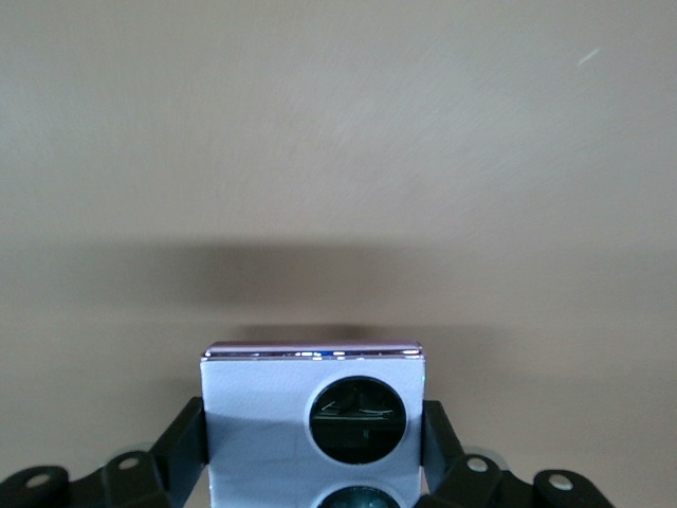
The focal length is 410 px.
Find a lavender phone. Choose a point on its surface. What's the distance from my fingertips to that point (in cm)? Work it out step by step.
Where the fingertips would meet: pixel (316, 413), depth ≈ 16.4 cm
Lavender phone: pixel (314, 424), depth ≈ 13.6 cm
Ahead = object depth - fingertip depth = 13.6 - 16.4 = -2.8 cm
Right of the fingertips ≈ 0.1 cm
Down from the fingertips ≈ -0.7 cm
Total distance = √(ahead² + right² + down²) = √((-2.8)² + 0.1² + (-0.7)²) = 2.9 cm
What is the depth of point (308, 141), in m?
0.179
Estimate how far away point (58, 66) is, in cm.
17.2
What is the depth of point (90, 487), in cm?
10.6
